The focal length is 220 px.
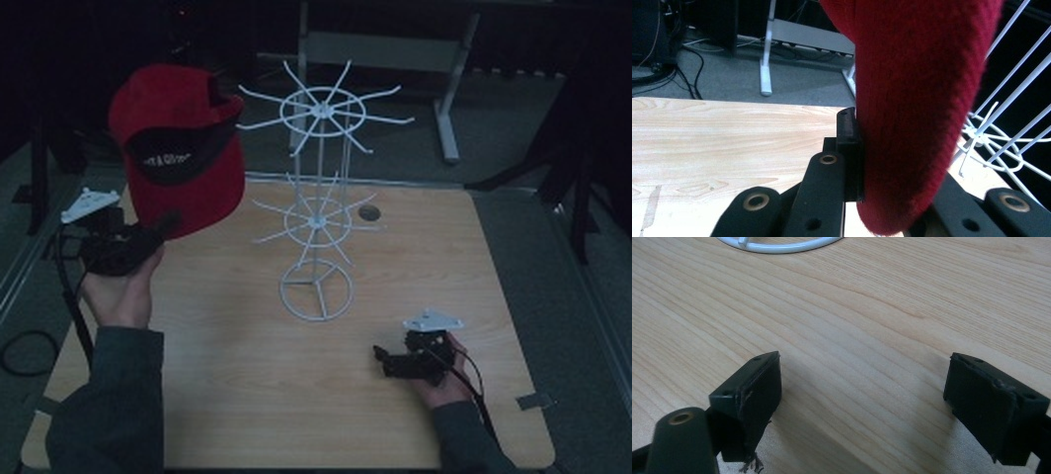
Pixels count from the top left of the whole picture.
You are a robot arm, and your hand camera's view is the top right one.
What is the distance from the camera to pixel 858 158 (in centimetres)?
8.4

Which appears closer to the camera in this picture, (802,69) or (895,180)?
(895,180)

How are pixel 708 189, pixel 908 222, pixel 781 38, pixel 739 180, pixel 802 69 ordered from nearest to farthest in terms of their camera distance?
pixel 908 222
pixel 708 189
pixel 739 180
pixel 781 38
pixel 802 69

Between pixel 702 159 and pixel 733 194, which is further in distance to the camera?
pixel 702 159

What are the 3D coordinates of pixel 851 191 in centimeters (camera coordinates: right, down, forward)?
(0.4, 2.9, 8.7)

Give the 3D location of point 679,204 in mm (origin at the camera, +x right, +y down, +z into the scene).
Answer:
(-208, 109, 272)

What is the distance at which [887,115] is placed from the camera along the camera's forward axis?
63 mm

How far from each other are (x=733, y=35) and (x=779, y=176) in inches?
51.81

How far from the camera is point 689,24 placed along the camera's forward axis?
1.699 meters

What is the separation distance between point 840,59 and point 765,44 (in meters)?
0.863

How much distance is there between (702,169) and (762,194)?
0.318 metres

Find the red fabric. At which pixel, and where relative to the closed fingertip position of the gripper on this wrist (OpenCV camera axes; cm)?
(914, 99), offset (0.8, -1.2, -6.1)

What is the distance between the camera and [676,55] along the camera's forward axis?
4.283 ft

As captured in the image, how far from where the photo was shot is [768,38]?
146.8cm

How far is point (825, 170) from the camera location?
69 mm

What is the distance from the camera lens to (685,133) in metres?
0.348

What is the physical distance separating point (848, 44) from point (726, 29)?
0.863 meters

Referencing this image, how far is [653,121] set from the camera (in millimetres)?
347
